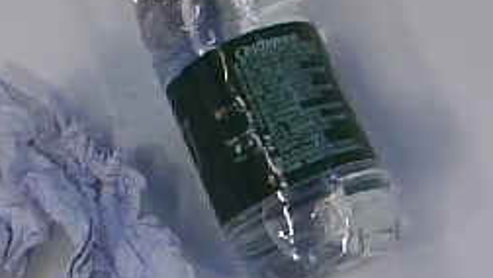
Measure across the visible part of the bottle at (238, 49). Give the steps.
Real span ≈ 5.6 cm
Edge pixels: (162, 83), (309, 18)
Span in pixels = sqrt((309 - 162)^2 + (83 - 18)^2) = 161 px
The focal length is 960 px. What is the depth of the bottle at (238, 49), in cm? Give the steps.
Depth = focal length * real span / span in pixels = 960 * 5.6 / 161 = 33.4 cm
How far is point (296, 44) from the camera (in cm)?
32.4
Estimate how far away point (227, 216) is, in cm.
32.5
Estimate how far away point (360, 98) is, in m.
0.37
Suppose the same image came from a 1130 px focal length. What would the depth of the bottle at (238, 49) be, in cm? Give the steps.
Depth = focal length * real span / span in pixels = 1130 * 5.6 / 161 = 39.3 cm
